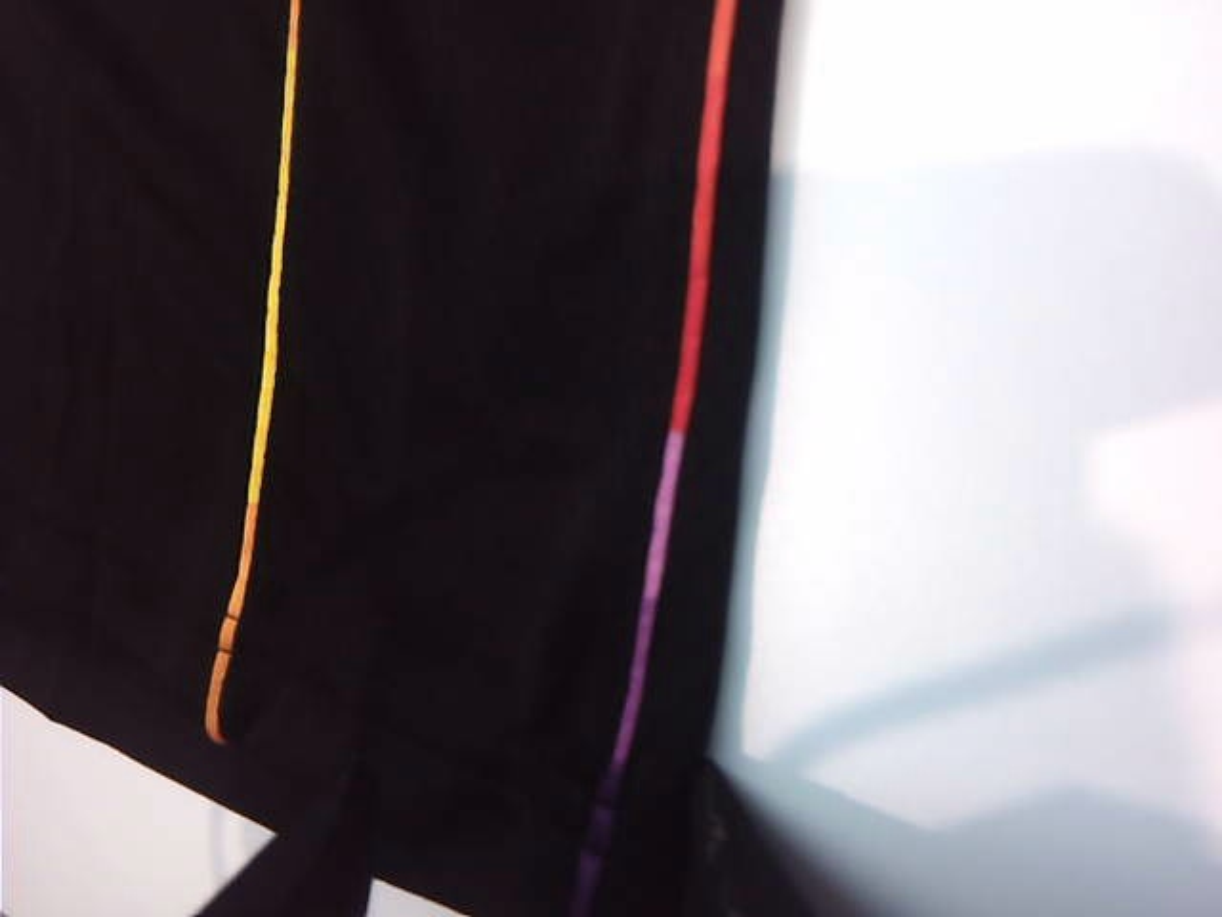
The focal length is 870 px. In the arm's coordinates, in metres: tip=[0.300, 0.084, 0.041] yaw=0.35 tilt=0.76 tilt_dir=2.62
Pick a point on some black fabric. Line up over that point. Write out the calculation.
Black fabric: pixel (493, 170)
Where the gripper would land: (636, 745)
Error right in the image ≈ -0.022 m
Error up in the image ≈ 0.077 m
Image right, in the arm's axes = (cos(yaw), sin(yaw)) = (cos(0.35), sin(0.35)) = (0.939, 0.343)
Image up, in the arm's axes = (-sin(yaw), cos(yaw)) = (-0.343, 0.939)
Move = error right × image right + error up × image up = -0.022 × (0.939, 0.343) + 0.077 × (-0.343, 0.939) = (-0.047, 0.065) m
Target = tip + move = (0.300, 0.084) + (-0.047, 0.065) = (0.253, 0.149) m
Distance to move = √((-0.047)² + 0.065²) = 0.080 m
Lined up to begin with (within 0.02 m)? 0.080 ≥ 0.02, so no
